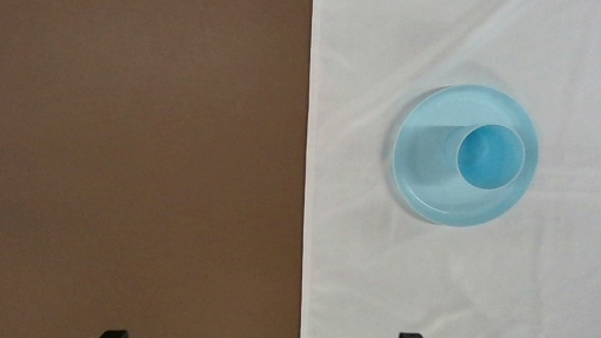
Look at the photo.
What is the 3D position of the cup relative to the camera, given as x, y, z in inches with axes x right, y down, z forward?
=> [9.9, -1.5, 22.5]
